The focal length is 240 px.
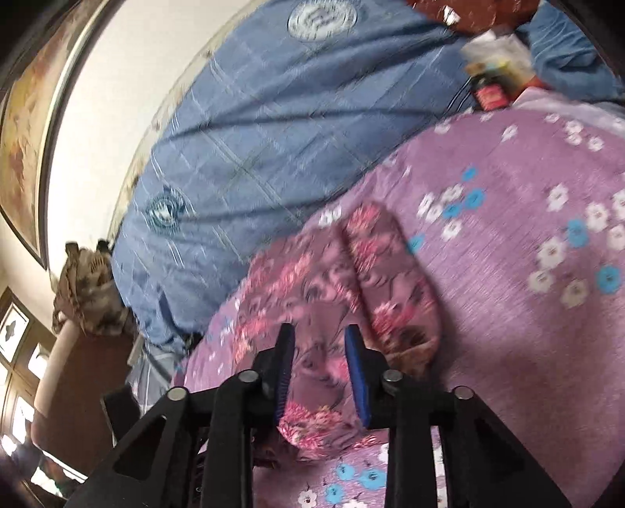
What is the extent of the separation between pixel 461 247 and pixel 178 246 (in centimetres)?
58.5

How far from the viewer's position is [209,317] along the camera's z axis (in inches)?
24.12

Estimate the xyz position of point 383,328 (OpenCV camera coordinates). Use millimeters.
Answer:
(50, 46, 174)

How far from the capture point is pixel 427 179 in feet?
0.848

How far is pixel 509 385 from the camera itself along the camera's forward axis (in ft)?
0.326

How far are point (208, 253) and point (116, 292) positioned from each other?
2.084 ft

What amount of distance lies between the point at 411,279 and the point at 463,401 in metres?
0.135

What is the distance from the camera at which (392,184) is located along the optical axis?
0.309m

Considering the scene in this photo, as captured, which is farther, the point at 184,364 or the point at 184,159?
the point at 184,364

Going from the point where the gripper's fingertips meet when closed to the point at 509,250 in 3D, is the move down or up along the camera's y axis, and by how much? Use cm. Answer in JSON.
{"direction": "up", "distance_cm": 5.0}

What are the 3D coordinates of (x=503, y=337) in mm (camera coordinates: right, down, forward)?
(123, 45, 119)

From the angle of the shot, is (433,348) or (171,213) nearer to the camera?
(433,348)

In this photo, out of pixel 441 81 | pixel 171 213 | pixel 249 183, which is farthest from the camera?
pixel 171 213

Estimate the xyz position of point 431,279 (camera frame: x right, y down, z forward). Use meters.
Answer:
(0.098, 0.009, 0.191)

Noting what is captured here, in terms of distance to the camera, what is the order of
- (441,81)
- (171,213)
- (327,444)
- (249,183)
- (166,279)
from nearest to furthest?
(327,444)
(441,81)
(249,183)
(171,213)
(166,279)

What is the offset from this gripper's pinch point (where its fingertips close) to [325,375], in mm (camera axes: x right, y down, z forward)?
(5, 45, 42)

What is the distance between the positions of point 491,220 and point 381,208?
0.144 metres

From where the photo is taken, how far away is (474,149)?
0.721 ft

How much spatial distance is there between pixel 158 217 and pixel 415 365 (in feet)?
2.071

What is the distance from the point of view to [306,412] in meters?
0.151

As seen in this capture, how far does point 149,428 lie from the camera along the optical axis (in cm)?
4.7

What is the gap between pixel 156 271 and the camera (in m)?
0.592

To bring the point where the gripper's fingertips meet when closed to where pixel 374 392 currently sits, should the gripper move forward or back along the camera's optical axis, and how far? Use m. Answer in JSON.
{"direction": "back", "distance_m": 0.057}

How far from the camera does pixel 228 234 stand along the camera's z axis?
19.12 inches

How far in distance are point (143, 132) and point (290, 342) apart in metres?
0.951

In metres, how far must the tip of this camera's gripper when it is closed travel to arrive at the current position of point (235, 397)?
0.069

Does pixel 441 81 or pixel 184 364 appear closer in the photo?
pixel 441 81
